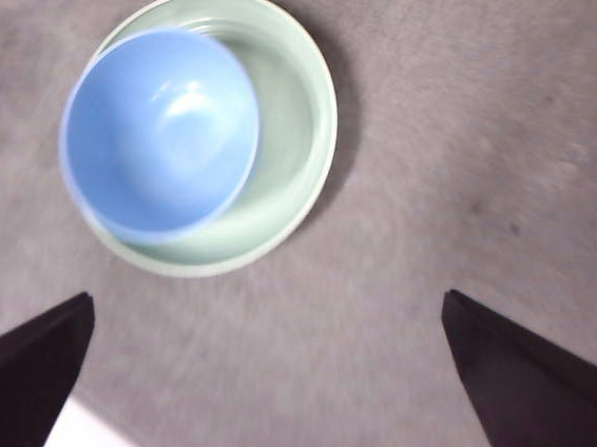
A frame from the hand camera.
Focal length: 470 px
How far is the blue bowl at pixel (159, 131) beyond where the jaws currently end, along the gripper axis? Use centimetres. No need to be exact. About 24 cm.
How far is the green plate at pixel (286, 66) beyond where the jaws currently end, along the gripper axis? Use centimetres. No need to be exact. About 23 cm.
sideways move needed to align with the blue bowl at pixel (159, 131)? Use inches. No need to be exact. Left 3 in.
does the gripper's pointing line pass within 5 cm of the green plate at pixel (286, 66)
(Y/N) Y.
